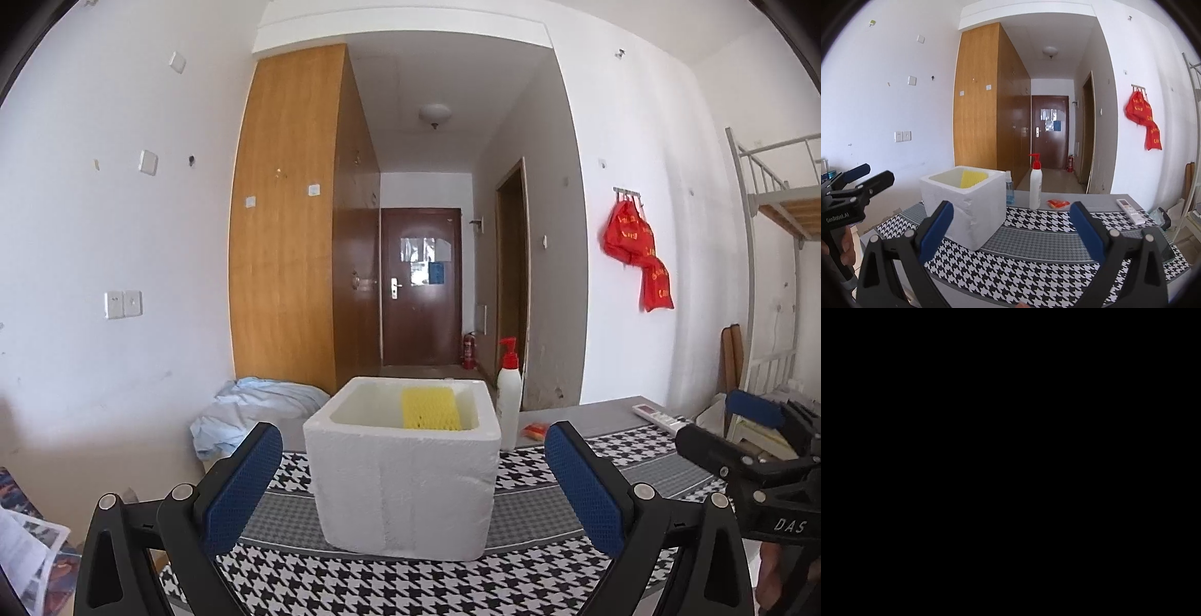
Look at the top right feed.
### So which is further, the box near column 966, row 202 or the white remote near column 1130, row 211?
white remote

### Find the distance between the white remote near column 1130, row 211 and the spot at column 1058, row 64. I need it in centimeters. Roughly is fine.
324

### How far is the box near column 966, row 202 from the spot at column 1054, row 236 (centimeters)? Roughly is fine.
25

